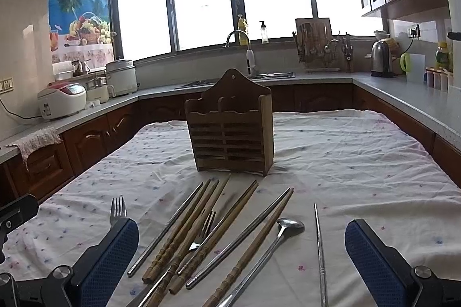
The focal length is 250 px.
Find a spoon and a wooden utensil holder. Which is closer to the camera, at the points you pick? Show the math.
Spoon: pixel (290, 228), depth ≈ 28.9 cm
Wooden utensil holder: pixel (230, 123), depth ≈ 42.3 cm
Comparison: 28.9 < 42.3
Closer: spoon
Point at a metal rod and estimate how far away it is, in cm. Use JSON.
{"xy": [143, 257], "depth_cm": 25.9}
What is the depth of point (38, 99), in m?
1.19
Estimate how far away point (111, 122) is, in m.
1.37
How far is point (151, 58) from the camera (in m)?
2.17
